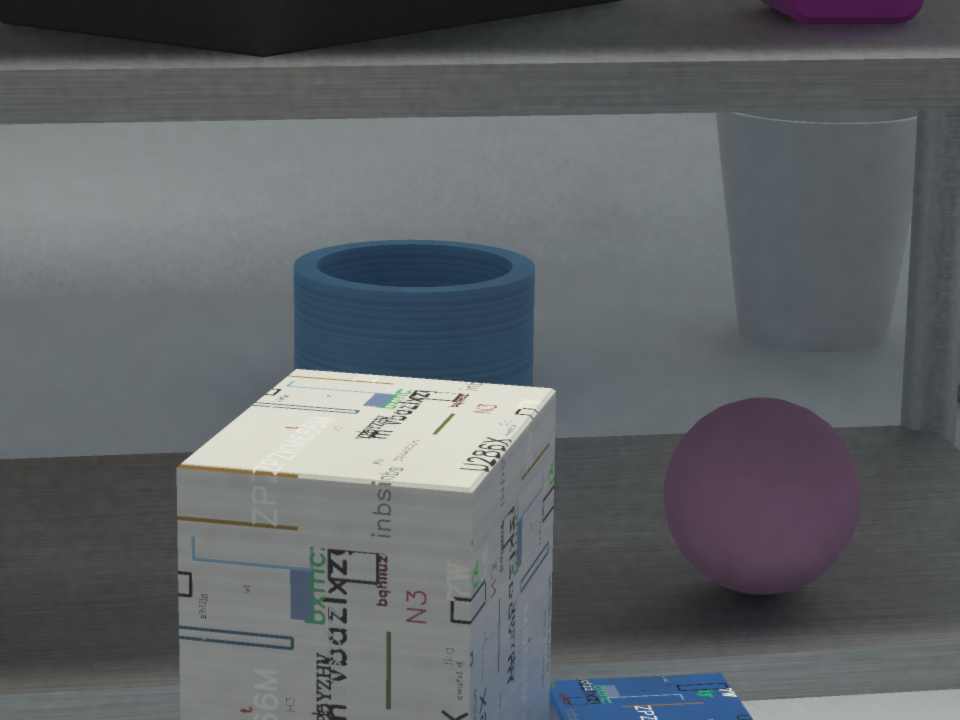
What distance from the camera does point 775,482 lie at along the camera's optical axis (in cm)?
75.0

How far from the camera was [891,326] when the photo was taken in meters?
1.154

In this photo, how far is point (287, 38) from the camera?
68.9 cm

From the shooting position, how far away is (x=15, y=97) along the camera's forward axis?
66.0 cm

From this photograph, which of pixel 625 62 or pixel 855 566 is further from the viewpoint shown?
pixel 855 566

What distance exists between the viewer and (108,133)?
1593 mm

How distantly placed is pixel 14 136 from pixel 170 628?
2.879ft

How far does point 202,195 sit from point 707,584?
0.678 metres

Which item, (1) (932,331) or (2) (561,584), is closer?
(2) (561,584)

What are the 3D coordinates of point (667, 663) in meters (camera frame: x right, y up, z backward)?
(0.051, -0.082, -0.729)

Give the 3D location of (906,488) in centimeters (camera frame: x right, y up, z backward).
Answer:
(14.0, -4.2, -88.3)

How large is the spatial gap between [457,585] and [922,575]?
0.295 metres

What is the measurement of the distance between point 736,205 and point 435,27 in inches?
15.41

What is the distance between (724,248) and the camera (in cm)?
130.3

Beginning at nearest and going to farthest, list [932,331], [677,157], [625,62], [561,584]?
[625,62], [561,584], [932,331], [677,157]

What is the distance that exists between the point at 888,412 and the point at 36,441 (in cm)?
31.9

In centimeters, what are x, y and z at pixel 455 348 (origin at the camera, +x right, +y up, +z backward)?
(-0.9, 0.4, -100.2)

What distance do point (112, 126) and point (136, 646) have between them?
91.9cm

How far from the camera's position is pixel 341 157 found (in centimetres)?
152.7

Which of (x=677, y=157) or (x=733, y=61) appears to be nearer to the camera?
(x=733, y=61)

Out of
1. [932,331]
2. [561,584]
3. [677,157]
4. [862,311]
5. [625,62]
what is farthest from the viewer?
[677,157]

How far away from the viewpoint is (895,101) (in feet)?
2.297

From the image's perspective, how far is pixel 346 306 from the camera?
3.288ft
